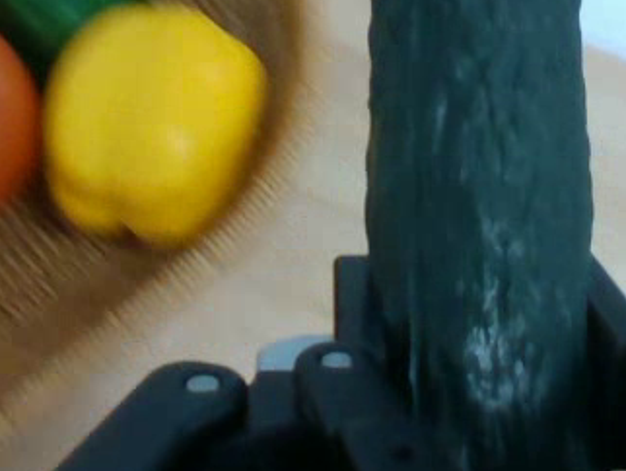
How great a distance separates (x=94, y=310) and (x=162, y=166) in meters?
0.073

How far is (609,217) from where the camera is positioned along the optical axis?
0.498 m

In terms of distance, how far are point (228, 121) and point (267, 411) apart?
10.91 inches

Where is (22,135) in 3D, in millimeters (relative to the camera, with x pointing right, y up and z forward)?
(-102, 35, 410)

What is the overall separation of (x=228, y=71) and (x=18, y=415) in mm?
142

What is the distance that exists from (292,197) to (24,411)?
16.1 centimetres

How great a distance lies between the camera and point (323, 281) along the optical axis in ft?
1.542

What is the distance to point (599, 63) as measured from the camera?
530 mm

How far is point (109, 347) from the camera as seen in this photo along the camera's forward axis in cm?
37.4

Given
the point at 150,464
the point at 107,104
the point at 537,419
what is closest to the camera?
the point at 150,464

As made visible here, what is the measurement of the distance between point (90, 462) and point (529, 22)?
0.276 ft

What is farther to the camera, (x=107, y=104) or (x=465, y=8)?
(x=107, y=104)

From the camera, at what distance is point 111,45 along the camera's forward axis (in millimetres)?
417

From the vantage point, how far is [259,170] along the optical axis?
412 mm

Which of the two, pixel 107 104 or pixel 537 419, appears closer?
pixel 537 419

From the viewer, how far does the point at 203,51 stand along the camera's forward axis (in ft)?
1.369

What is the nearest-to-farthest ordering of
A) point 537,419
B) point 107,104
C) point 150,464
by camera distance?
point 150,464
point 537,419
point 107,104

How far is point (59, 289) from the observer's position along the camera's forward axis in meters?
0.449

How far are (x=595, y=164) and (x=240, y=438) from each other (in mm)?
394

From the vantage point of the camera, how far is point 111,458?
0.424 ft

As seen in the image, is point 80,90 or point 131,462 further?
point 80,90

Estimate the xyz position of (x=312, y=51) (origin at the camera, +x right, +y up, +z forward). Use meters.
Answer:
(0.000, 0.067, 0.422)

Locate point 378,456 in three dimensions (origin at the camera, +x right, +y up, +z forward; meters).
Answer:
(0.007, -0.022, 0.120)
